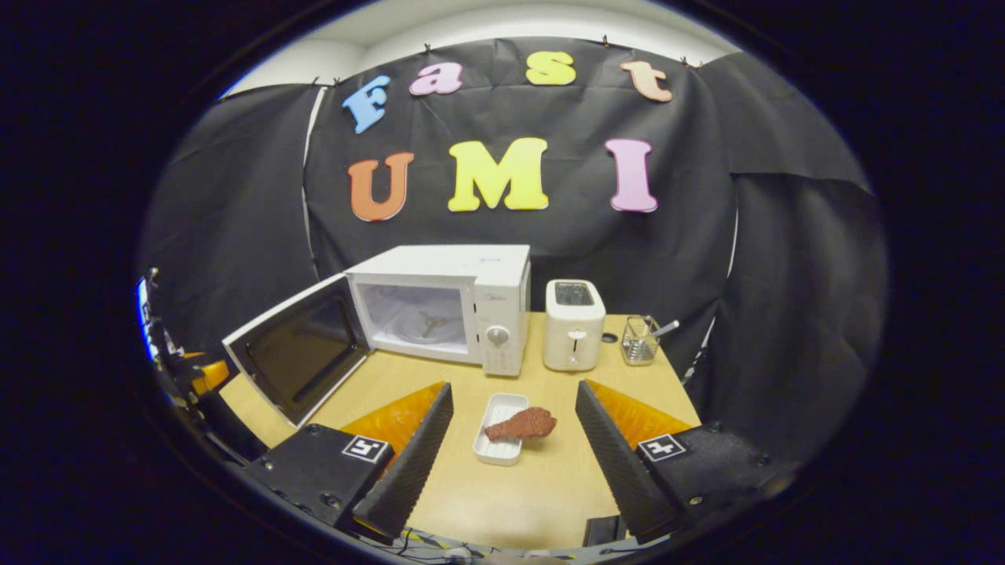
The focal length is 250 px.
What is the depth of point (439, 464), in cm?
28.9
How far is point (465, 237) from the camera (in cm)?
88.6
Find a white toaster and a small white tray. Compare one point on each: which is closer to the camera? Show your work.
White toaster: at (574, 326), depth ≈ 47.1 cm
Small white tray: at (498, 452), depth ≈ 31.5 cm
Comparison: 31.5 < 47.1
Answer: small white tray
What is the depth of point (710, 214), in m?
0.652
